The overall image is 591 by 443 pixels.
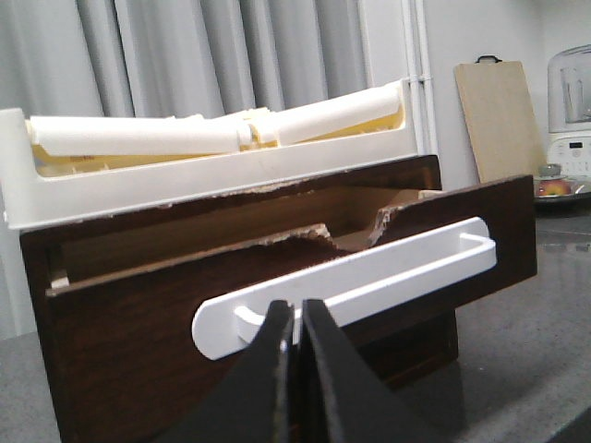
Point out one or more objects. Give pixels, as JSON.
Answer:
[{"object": "white handle", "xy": [352, 285]}]

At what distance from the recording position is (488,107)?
125.2cm

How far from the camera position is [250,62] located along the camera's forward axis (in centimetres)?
94.2

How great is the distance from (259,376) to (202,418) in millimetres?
14

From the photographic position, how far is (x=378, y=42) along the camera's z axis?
3.529 ft

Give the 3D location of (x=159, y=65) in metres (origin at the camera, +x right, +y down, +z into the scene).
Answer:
(-0.252, -0.254, 0.845)

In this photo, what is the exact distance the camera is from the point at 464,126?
123.3cm

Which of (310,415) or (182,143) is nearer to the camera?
(310,415)

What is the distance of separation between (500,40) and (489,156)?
0.350 m

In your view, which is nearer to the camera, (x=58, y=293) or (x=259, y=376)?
(x=259, y=376)

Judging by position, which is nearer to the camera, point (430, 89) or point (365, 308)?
point (365, 308)

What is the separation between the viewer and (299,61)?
1.009 meters

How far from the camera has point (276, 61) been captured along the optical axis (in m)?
0.955

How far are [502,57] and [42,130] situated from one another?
1.328 meters

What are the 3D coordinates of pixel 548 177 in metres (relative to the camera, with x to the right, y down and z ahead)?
(0.582, -0.058, 1.060)

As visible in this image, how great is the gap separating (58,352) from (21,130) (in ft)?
0.481

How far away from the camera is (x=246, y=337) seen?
0.720 ft

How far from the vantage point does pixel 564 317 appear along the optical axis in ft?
1.721
